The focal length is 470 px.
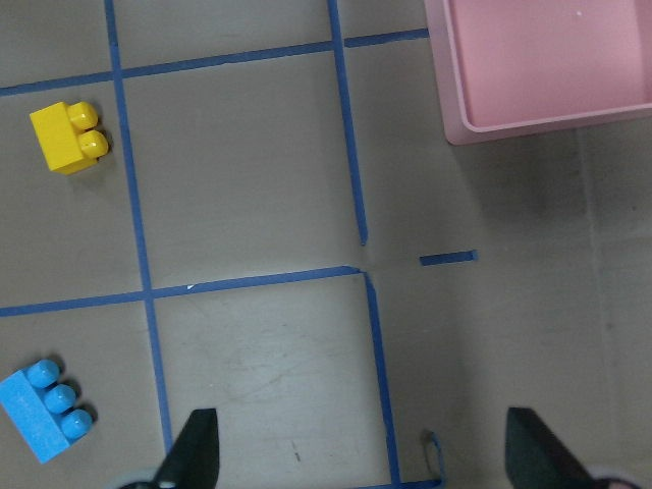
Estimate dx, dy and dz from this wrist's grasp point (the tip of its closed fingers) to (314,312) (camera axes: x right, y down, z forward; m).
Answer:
(-0.028, 0.013, 0.347)

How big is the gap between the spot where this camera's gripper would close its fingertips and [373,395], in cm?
36.3

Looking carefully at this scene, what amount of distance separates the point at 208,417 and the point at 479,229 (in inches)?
16.42

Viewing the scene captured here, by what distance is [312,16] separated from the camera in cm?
50.3

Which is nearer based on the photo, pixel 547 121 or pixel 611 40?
pixel 547 121

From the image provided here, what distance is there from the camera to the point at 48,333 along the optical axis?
517 mm

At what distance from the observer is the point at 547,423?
50.2cm

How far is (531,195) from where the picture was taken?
0.499 m

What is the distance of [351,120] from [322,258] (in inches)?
5.90

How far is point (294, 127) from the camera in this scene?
0.505m

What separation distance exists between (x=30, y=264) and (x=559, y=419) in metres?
0.596

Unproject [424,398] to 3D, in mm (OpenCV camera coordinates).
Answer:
(102, 163, 505)

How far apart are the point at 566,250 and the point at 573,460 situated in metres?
0.434

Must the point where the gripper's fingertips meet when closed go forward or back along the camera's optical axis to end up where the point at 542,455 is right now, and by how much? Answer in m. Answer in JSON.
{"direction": "back", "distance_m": 0.041}

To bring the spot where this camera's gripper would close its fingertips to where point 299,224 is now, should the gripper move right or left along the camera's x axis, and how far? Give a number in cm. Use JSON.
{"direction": "left", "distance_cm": 4.4}

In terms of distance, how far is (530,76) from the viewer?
495 mm

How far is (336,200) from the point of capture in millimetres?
505

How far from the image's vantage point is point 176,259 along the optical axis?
51.1cm

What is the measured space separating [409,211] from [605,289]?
0.731 ft

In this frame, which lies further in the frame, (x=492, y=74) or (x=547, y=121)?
(x=492, y=74)

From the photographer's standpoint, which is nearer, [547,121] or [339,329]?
[547,121]

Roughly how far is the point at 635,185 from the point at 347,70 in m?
0.326

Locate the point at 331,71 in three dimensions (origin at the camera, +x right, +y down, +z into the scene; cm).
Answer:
(0.3, -18.6, 50.3)

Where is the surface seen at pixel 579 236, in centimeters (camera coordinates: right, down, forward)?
(26.4, -1.0, 49.8)

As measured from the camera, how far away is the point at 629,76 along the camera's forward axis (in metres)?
0.492
